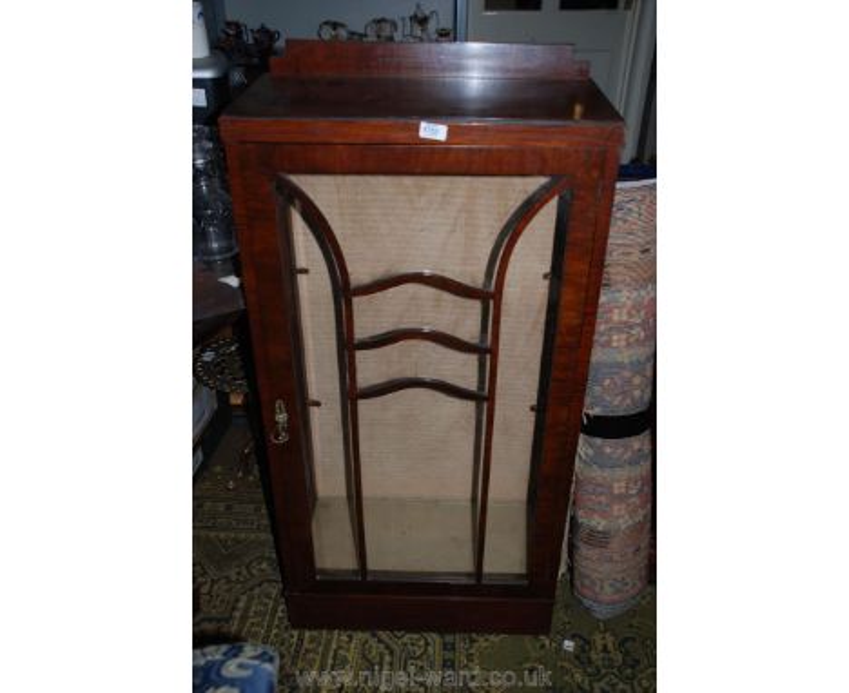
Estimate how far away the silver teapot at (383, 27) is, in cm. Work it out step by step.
Opposite edges: (364, 29), (398, 29)
Physical span ≈ 13.0 cm
Apparent span = 398 − 364 = 34 px
Focal length ≈ 650 px
Depth = focal length × physical span ÷ apparent span = 650 × 13.0 ÷ 34 = 248.5 cm
